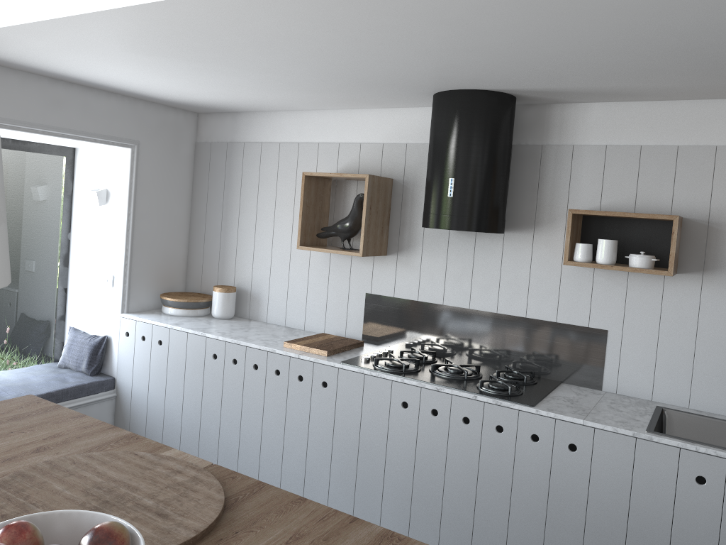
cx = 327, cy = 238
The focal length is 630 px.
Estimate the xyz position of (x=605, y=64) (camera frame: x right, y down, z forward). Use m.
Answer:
(1.05, -0.66, 2.37)

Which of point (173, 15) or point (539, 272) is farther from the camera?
point (539, 272)

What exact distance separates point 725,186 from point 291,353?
220cm

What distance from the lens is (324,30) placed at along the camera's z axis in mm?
2189

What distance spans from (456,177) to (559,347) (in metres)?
1.01

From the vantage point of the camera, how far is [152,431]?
3932 millimetres

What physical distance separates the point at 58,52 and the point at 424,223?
1.92m

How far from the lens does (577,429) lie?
2.57m

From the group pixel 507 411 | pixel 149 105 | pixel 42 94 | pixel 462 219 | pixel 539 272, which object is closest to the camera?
pixel 507 411

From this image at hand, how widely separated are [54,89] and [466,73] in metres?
2.32

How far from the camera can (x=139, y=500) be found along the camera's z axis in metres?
1.57

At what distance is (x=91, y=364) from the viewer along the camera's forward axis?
4.09m

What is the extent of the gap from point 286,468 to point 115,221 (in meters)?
1.95

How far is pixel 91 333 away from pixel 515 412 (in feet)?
9.48

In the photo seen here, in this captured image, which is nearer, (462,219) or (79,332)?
(462,219)

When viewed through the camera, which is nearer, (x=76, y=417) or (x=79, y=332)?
(x=76, y=417)

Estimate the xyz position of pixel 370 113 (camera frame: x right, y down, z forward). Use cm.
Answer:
(26, -75, 376)

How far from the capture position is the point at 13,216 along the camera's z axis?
405 centimetres

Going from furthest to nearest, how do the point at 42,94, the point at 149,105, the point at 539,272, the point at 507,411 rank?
the point at 149,105, the point at 42,94, the point at 539,272, the point at 507,411

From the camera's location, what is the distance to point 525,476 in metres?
2.69

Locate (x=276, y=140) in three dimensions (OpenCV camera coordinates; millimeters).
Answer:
(-337, -652, 4142)

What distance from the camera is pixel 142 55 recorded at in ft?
9.19

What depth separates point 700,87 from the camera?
261 centimetres
